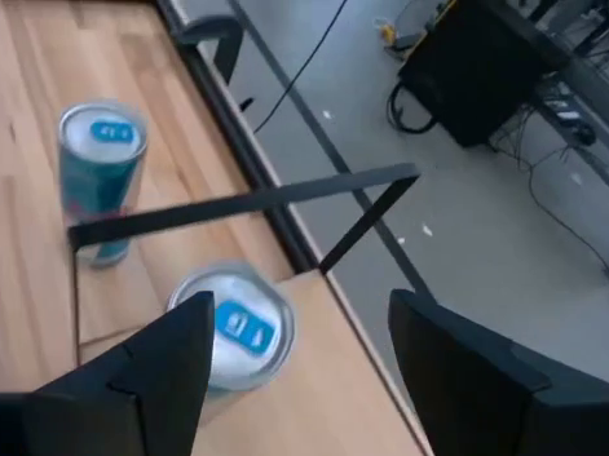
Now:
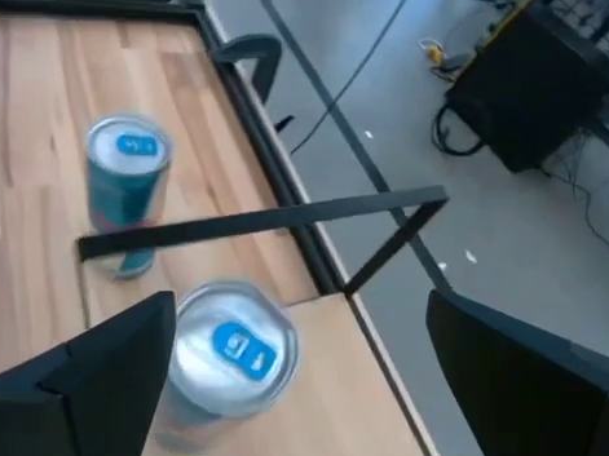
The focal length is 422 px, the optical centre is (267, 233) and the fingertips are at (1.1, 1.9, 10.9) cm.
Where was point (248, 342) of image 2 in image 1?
[247, 320]
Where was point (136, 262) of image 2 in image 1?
[111, 251]
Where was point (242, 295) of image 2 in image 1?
[235, 276]
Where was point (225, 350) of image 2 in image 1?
[226, 329]
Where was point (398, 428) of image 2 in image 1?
[378, 397]
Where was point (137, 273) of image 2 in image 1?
[113, 261]
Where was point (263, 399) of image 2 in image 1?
[266, 372]
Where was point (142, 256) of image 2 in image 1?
[117, 244]
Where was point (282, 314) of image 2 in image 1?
[276, 291]
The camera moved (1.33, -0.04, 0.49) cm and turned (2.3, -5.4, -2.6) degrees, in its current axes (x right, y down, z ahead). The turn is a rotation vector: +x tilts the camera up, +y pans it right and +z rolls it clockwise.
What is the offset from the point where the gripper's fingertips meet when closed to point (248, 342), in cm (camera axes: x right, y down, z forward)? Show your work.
Same point in image 1: (247, 320)
Lens distortion: small
With the camera's turn undone = (247, 320) rotated by (-2.3, 5.4, 2.6) degrees = (282, 338)
Shift in x = 282 - 248 = 34 px
Pixels from centre = 282 - 267 = 15 px
Depth = (focal length × move right - pixels from centre × move ahead) / shift = (422 × 1.33 - 15 × 0.49) / 34 = (561.26 - 7.35) / 34 = 553.91 / 34 = 16.3 cm
Right of the camera = (x - centre x) × depth / focal length = (248 - 267) × 16.3 / 422 = -0.7 cm
Down from the camera = (y - centre y) × depth / focal length = (342 - 233) × 16.3 / 422 = 4.2 cm
Offset = (right, down, depth) - fingertips = (-0.7, 4.2, 16.3) - (1.1, 1.9, 10.9) = (-1.8, 2.3, 5.4) cm
Is that point where the fingertips would close? no
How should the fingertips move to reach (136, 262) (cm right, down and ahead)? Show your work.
Same point in image 1: (111, 251)
Lens distortion: small
With the camera's turn undone = (111, 251) rotated by (-2.3, 5.4, 2.6) degrees = (154, 261)
Shift in x = 154 - 136 = 18 px
Pixels from centre = 154 - 267 = -113 px
Depth = (focal length × move right - pixels from centre × move ahead) / shift = (422 × 1.33 - (-113) × 0.49) / 18 = (561.26 - (-55.37)) / 18 = 616.63 / 18 = 34.3 cm
Right of the camera = (x - centre x) × depth / focal length = (136 - 267) × 34.3 / 422 = -10.6 cm
Down from the camera = (y - centre y) × depth / focal length = (262 - 233) × 34.3 / 422 = 2.4 cm
Offset = (right, down, depth) - fingertips = (-10.6, 2.4, 34.3) - (1.1, 1.9, 10.9) = (-11.7, 0.5, 23.4) cm
Is that point where the fingertips would close? no
